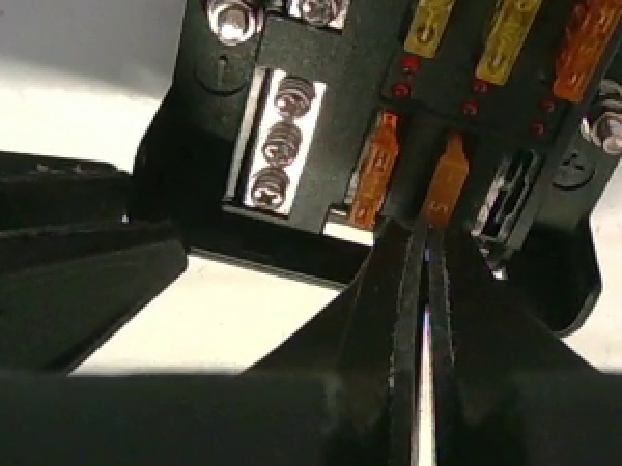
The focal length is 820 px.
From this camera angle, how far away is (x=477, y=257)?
0.119 m

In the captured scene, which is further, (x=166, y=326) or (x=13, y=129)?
(x=166, y=326)

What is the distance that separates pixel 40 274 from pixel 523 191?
0.076m

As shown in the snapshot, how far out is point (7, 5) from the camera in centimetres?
16.2

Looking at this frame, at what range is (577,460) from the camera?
3.2cm

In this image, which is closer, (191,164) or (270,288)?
(191,164)

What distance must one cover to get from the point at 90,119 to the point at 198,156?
0.040m

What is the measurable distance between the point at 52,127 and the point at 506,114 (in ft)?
0.322

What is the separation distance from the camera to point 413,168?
0.137 m

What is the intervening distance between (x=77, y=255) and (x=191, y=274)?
0.071 meters

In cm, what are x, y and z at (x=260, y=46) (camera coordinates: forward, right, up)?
(13.1, -0.8, 3.0)

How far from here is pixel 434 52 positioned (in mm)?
123

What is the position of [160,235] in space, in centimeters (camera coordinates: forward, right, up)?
(14.2, -2.4, 0.0)

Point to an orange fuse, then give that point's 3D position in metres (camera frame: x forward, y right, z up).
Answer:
(446,179), at (0.132, 0.022, 0.009)

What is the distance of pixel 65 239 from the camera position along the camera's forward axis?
0.129 metres

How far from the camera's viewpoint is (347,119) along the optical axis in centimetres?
13.6

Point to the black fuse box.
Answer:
(457,32)

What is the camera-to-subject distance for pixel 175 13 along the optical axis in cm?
15.8

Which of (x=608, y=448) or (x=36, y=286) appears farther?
(x=36, y=286)
